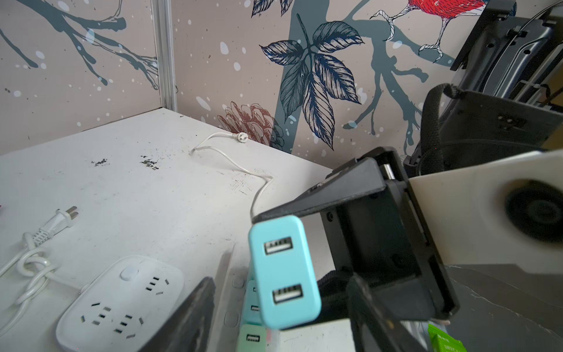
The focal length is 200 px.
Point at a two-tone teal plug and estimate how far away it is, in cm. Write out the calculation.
Pixel: (284, 273)
Edge pixels: (255, 279), (312, 266)
Apparent size = sqrt((312 - 255)**2 + (279 - 266)**2) = 58 px
Actual size ~ 2.5 cm
Depth = focal length * actual size / apparent size = 200 * 2.5 / 58 = 8.6 cm
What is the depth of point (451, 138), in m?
0.162
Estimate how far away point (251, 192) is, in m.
0.467
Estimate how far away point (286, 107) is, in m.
0.657
